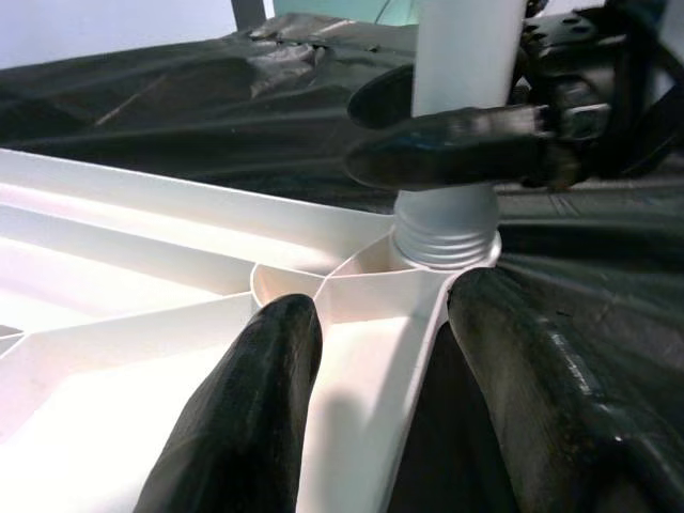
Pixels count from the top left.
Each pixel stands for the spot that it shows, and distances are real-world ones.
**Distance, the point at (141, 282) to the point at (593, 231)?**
about 9.7in

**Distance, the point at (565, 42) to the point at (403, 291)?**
about 4.2in

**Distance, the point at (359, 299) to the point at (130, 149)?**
about 9.5in

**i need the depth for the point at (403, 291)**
about 7.2in

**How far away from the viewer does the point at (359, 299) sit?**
about 7.3in

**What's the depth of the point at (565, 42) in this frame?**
about 5.8in

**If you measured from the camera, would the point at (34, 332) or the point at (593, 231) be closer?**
the point at (34, 332)

